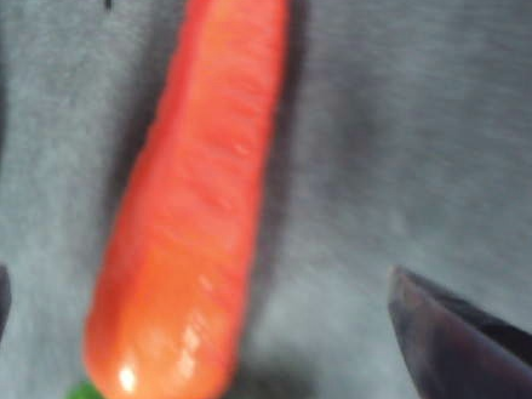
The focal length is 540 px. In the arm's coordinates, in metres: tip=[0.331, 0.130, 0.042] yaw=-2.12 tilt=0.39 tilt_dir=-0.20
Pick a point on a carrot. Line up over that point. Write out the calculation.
Carrot: pixel (164, 323)
Going straight down, the gripper lands at: (201, 280)
Error right in the picture ≈ -0.008 m
Error up in the picture ≈ -0.010 m
Picture right, in the arm's axes = (cos(yaw), sin(yaw)) = (cos(-2.12), sin(-2.12)) = (-0.522, -0.853)
Picture up, in the arm's axes = (-sin(yaw), cos(yaw)) = (0.853, -0.522)
Move = error right × picture right + error up × picture up = -0.008 × (-0.522, -0.853) + (-0.010) × (0.853, -0.522) = (-0.004, 0.012) m
Target = tip + move = (0.331, 0.130) + (-0.004, 0.012) = (0.327, 0.142) m
Length of the move = √((-0.004)² + 0.012²) = 0.013 m
Already lined up (within 0.02 m)? 0.013 < 0.02, so yes
